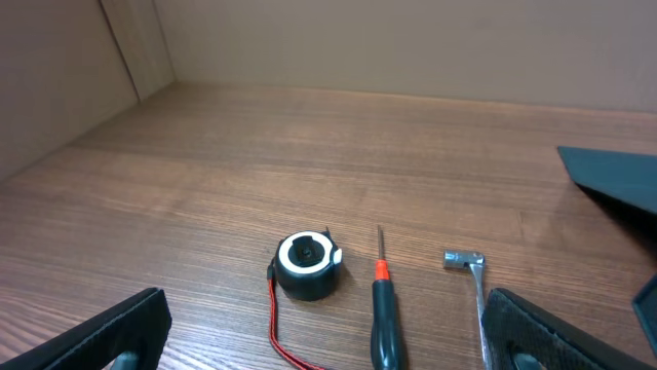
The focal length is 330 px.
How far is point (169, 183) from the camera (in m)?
0.413
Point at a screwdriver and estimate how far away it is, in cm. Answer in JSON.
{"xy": [386, 348], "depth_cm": 22.0}
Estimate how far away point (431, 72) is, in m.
0.564
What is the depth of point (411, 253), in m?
0.310
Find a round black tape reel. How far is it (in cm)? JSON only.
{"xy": [309, 255], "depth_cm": 27.3}
